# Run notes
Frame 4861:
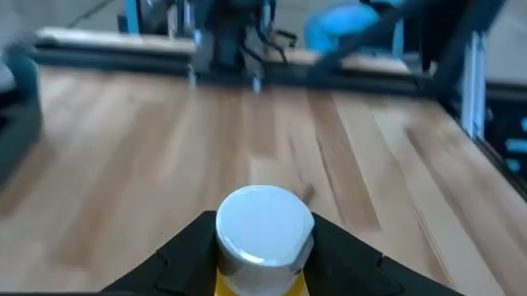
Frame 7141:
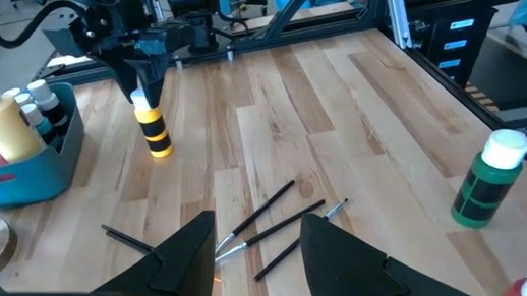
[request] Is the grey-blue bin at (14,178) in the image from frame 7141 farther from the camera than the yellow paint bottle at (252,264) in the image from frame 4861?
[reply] Yes
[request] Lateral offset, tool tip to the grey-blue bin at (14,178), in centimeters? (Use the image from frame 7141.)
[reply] 28.0 cm left
